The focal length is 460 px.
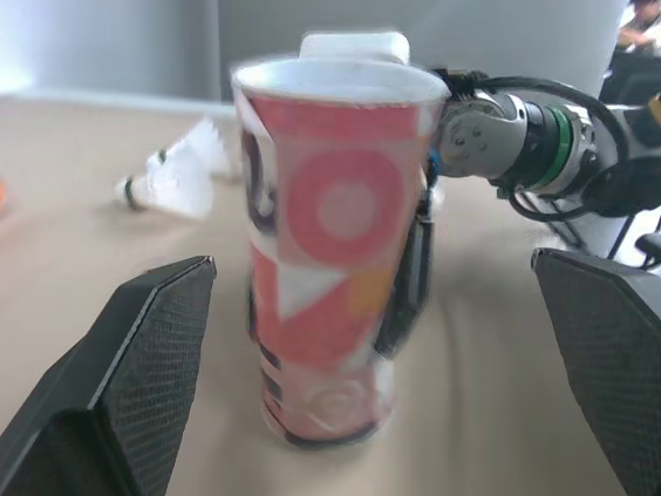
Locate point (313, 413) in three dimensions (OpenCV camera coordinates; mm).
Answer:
(-7, 65, 182)

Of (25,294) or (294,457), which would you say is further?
(25,294)

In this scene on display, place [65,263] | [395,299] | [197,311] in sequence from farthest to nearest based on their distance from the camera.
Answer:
[65,263]
[395,299]
[197,311]

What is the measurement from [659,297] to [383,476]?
15.1 cm

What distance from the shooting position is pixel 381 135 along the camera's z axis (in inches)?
4.95

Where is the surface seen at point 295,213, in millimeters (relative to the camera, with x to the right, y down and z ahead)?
(-10, -10, 139)

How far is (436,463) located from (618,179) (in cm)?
24.4

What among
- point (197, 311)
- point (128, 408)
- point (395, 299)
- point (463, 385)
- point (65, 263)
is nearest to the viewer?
point (128, 408)

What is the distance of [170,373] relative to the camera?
7.4cm

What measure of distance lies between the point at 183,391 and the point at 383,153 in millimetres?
82

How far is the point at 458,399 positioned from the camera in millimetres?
228

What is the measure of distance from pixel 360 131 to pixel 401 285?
74 mm

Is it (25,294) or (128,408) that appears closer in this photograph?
(128,408)

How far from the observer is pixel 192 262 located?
3.68 inches

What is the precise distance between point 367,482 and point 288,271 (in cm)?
9.8

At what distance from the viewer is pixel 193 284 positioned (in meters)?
0.085

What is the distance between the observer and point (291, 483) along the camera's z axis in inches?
7.15

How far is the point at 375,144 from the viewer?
127 mm

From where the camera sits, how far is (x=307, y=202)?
0.136 meters

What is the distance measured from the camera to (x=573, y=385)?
86mm

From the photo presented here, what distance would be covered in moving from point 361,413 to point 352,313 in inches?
2.14

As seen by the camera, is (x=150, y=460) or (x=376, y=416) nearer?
(x=150, y=460)

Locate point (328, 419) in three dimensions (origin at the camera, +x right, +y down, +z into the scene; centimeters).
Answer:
(-0.1, 6.9, 18.4)
